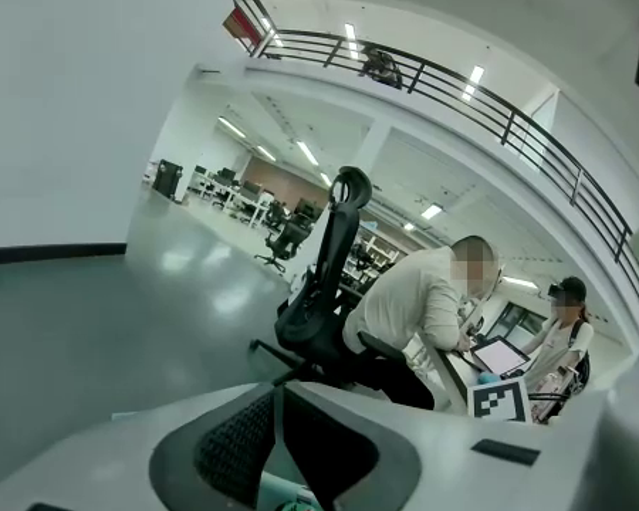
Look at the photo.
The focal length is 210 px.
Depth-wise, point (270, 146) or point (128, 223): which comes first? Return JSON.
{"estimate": "point (128, 223)"}

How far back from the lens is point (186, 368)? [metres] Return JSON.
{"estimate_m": 0.8}

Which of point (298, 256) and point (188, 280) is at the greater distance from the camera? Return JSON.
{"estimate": "point (298, 256)"}

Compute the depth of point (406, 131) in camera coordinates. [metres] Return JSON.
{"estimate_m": 2.5}

